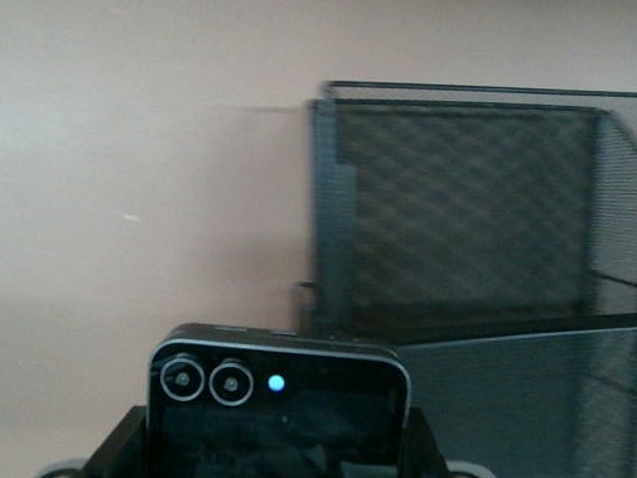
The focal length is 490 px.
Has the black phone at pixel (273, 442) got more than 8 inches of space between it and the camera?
nope
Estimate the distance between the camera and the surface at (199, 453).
5.2 inches
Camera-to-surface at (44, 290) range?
13.4 inches
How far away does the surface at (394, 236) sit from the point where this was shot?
15.0 inches
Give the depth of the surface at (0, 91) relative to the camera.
12.7 inches
